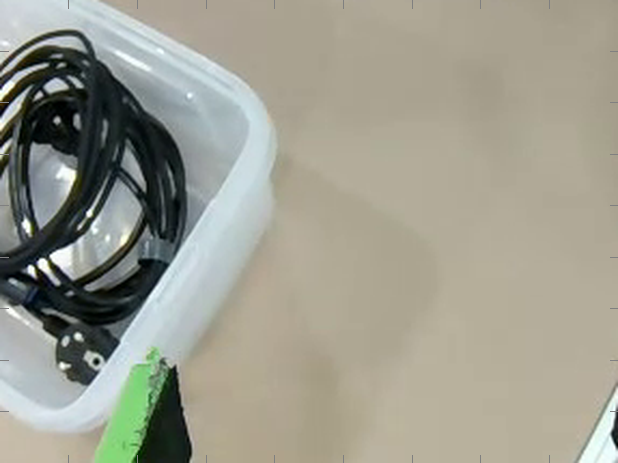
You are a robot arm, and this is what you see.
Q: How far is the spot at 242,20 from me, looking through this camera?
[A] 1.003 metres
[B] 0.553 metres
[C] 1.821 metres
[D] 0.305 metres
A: B
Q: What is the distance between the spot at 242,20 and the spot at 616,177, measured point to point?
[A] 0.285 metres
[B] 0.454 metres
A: A
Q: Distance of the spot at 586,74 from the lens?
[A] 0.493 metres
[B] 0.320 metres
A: A
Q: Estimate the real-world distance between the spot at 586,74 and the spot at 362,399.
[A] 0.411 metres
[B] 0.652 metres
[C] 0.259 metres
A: C
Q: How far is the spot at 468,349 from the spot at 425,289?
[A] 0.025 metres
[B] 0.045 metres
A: B
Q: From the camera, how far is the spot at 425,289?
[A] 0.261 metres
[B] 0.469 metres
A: B
